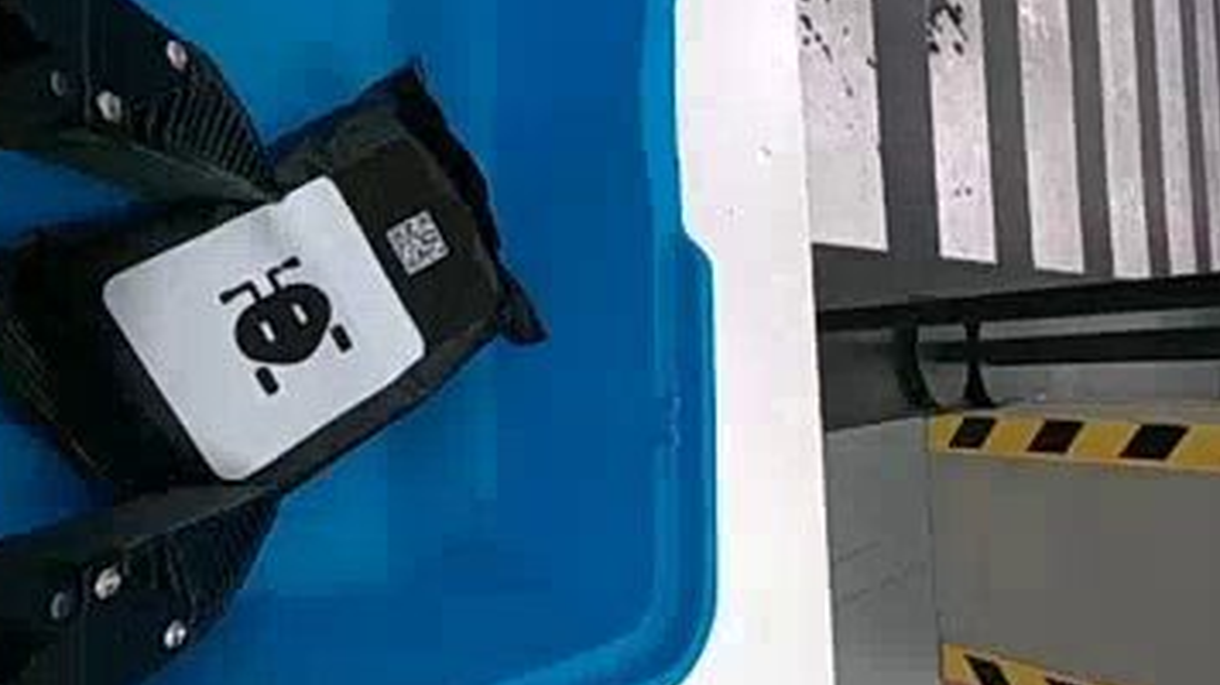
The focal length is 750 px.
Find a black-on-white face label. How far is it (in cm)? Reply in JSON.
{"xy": [262, 316], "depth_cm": 17.1}
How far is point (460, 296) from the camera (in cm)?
20.3
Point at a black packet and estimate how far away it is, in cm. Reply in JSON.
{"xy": [375, 159], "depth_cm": 19.0}
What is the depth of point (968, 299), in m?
1.262
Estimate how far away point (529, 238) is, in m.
0.240
